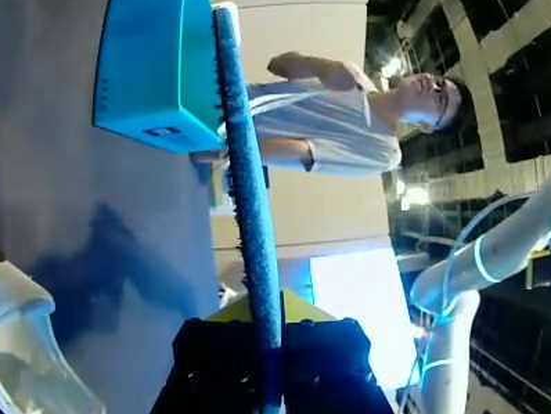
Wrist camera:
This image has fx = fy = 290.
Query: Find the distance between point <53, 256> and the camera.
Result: Judging by eye, point <53, 256> is 26.2 centimeters from the camera.
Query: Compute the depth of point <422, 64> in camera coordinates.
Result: The camera sees point <422, 64> at a depth of 449.9 centimeters.
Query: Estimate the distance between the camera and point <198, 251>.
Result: From the lens, point <198, 251> is about 85.7 centimeters away.
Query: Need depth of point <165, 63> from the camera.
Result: Point <165, 63> appears at a camera distance of 33.7 centimeters.
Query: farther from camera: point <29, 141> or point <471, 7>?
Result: Of point <29, 141> and point <471, 7>, the one with the larger depth is point <471, 7>.
